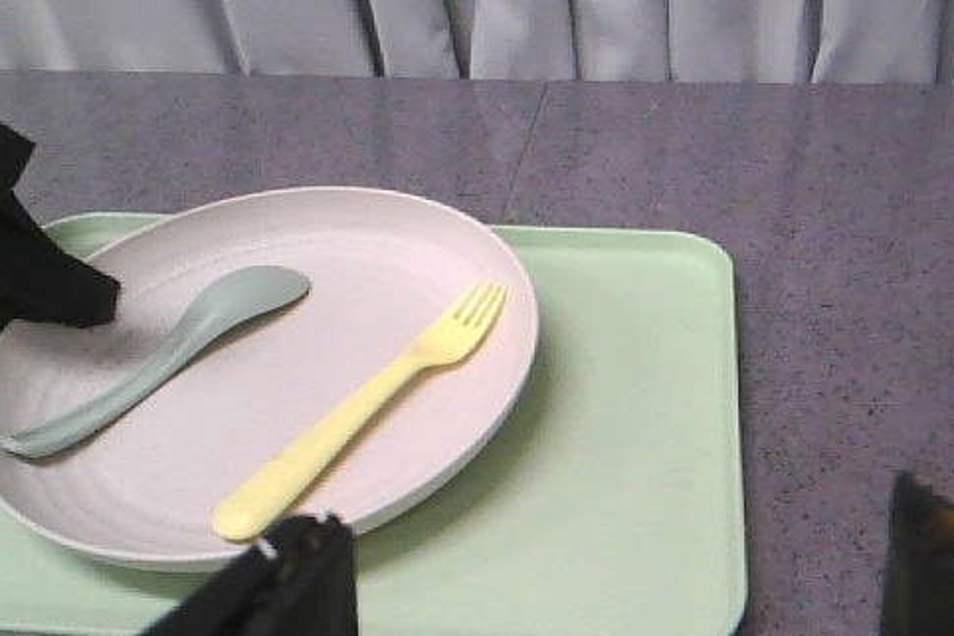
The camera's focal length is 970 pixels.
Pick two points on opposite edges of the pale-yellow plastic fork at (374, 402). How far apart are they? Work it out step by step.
Real size ≈ 16.3 cm
Endpoints: (220, 534), (506, 290)
Apparent size = sqrt((506 - 220)^2 + (534 - 290)^2) = 376 px
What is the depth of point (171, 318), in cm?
46.7
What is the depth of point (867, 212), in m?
0.559
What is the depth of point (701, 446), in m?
0.398
